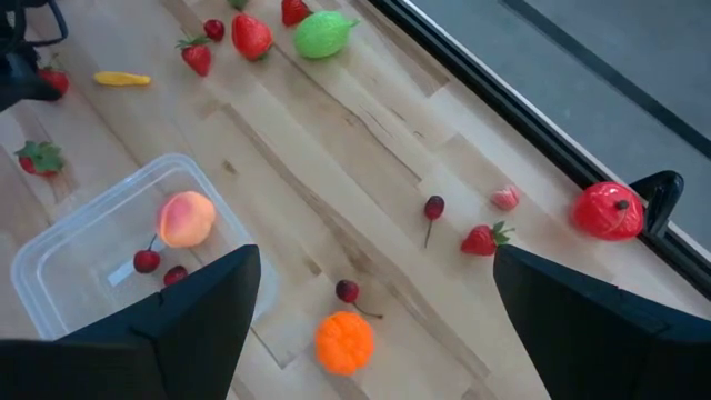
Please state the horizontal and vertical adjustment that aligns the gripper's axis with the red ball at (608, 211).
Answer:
To center the red ball at (608, 211) on the tool axis, the gripper moves 22.9 centimetres to the right and 7.5 centimetres down.
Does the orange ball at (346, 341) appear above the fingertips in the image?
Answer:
No.
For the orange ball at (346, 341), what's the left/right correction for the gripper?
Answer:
Estimate: 1.8 centimetres to the left.
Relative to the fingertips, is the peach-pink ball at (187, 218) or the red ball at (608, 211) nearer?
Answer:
That's the peach-pink ball.
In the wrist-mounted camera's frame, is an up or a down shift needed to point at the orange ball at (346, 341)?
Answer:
Down, in the image.
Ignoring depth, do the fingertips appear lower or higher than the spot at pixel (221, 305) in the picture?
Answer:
The fingertips are higher in the picture.
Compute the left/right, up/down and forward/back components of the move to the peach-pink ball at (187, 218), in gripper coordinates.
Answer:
Shift 16.4 centimetres to the left, 7.7 centimetres down and 20.7 centimetres forward.
